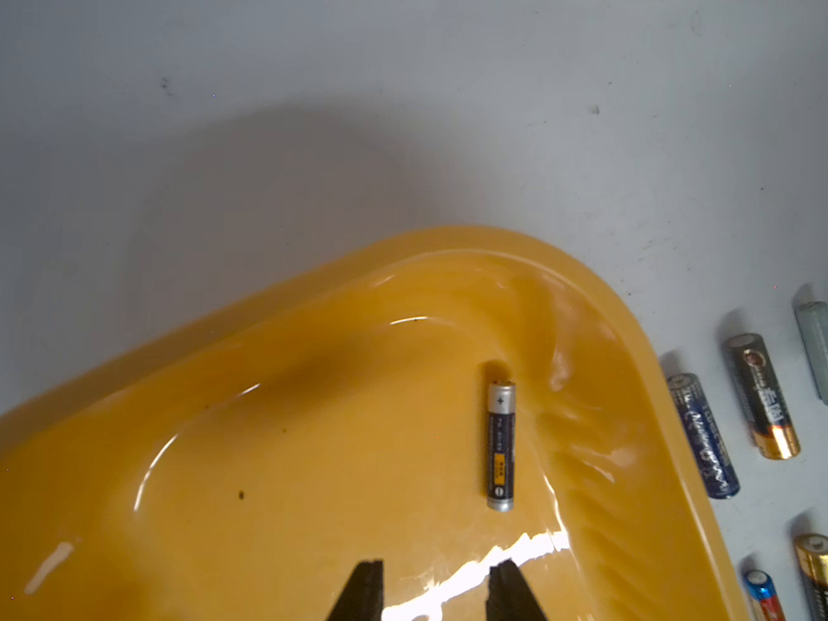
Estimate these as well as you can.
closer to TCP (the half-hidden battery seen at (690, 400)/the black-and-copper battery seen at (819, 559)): The half-hidden battery
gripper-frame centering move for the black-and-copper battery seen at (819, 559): Right by 6.5 inches, down by 2.9 inches
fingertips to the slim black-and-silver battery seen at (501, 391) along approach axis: 2.5 inches
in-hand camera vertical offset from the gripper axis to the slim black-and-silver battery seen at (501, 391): Up by 0.2 inches
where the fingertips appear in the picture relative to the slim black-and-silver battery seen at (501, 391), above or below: Below
